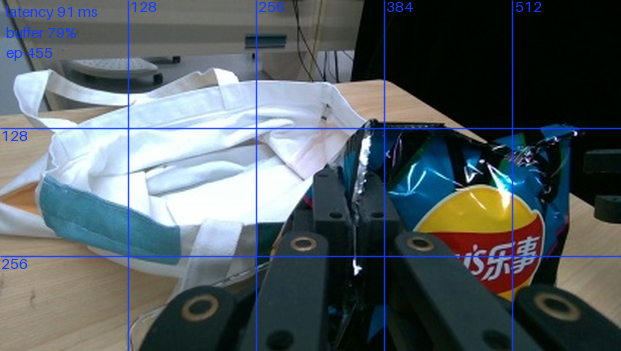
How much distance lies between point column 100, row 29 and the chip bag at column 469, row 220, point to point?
149.1 cm
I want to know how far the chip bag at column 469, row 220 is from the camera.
10.9 cm
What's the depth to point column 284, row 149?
39.6 cm
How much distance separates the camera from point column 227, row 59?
228.5 cm
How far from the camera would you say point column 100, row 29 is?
119.3 cm
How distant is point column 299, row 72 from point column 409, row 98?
129.0 cm
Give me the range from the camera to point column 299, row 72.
184.0 cm
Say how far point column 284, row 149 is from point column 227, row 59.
213.2 cm
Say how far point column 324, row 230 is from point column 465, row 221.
5.7 cm
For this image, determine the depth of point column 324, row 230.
8.1 cm
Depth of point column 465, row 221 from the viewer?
10.9 cm
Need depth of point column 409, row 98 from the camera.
65.8 cm
